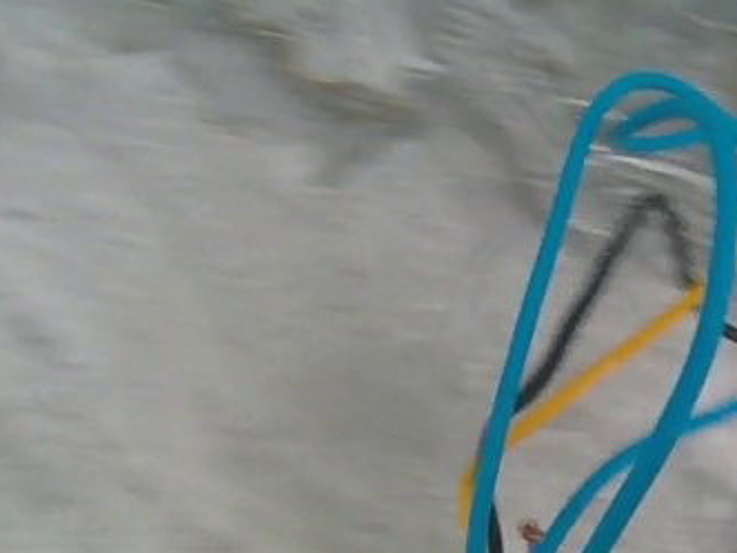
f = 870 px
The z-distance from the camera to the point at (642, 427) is 5 in.
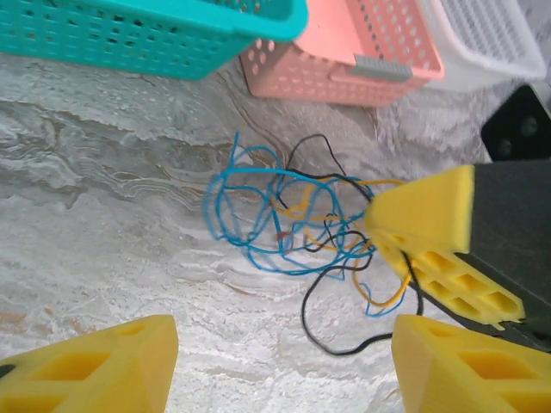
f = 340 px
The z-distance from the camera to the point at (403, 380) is 3 in.
